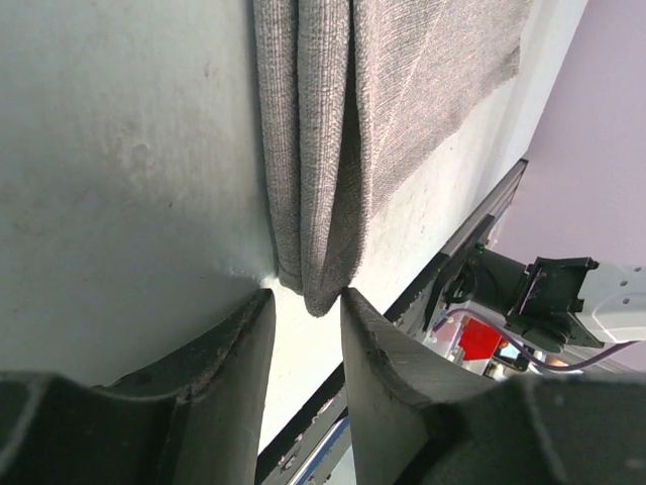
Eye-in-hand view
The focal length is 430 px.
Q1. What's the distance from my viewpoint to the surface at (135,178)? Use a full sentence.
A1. In camera coordinates, the surface at (135,178) has a depth of 0.08 m.

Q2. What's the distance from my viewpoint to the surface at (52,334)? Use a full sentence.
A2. In camera coordinates, the surface at (52,334) has a depth of 0.08 m.

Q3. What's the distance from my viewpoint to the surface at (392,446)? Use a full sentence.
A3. In camera coordinates, the surface at (392,446) has a depth of 0.07 m.

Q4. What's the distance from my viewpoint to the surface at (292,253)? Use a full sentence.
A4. In camera coordinates, the surface at (292,253) has a depth of 0.13 m.

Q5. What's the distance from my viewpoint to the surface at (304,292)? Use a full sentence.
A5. In camera coordinates, the surface at (304,292) has a depth of 0.14 m.

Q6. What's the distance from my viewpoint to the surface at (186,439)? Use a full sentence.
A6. In camera coordinates, the surface at (186,439) has a depth of 0.06 m.

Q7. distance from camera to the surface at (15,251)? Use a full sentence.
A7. From the viewpoint of this photo, the surface at (15,251) is 0.07 m away.

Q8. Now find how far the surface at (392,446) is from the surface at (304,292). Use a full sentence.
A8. The distance separating the surface at (304,292) and the surface at (392,446) is roughly 0.07 m.

